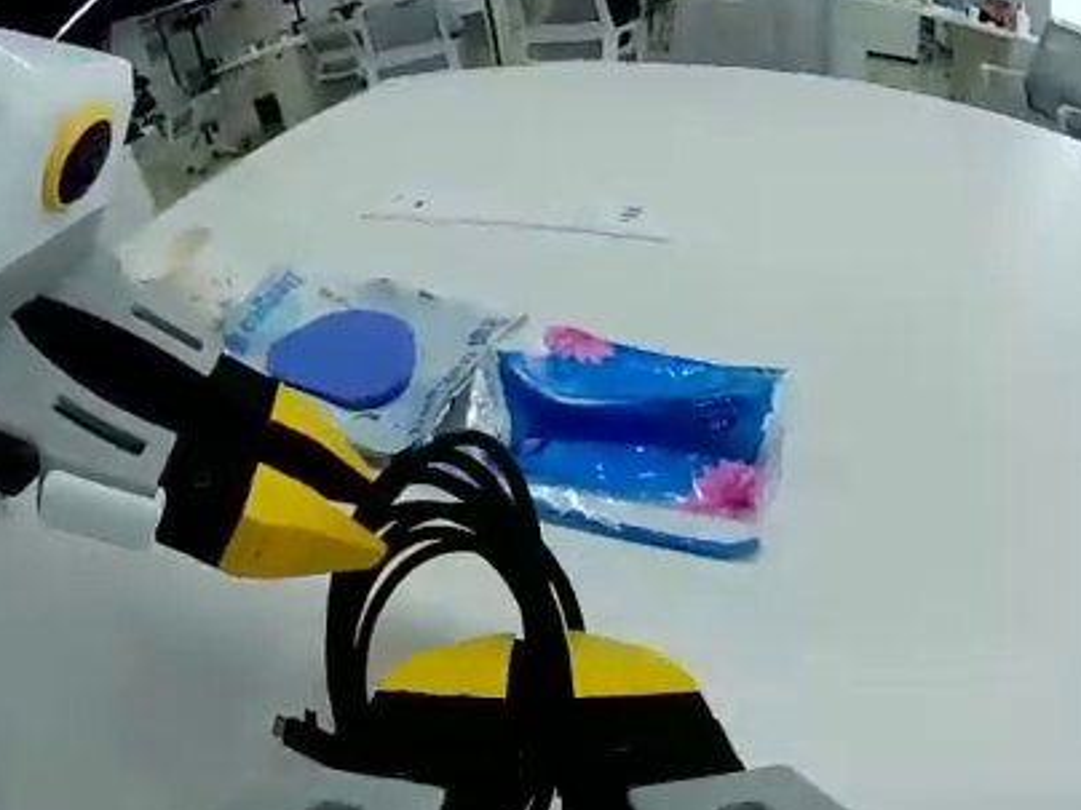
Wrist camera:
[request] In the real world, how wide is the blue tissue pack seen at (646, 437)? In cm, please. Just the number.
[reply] 13.6
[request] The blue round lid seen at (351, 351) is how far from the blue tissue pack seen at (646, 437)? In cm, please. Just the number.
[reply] 18.2
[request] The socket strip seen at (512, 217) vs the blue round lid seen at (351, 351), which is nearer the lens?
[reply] blue round lid
